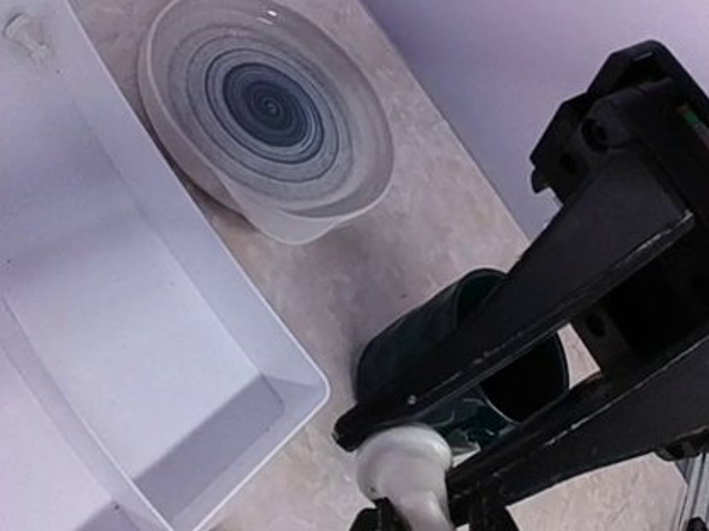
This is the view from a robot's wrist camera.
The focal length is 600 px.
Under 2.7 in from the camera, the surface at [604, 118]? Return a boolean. false
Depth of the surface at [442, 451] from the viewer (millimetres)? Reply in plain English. Looking through the camera, the surface at [442, 451] is about 102 mm away.
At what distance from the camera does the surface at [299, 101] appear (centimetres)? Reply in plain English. From the viewpoint of this photo, the surface at [299, 101] is 39.7 cm away.
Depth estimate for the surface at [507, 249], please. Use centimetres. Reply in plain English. Seen from the camera, the surface at [507, 249] lies at a depth of 49.7 cm.
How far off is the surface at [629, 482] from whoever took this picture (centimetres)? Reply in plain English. Along the camera's viewing axis, the surface at [629, 482] is 45.3 cm out.
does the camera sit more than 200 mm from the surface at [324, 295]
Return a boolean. true
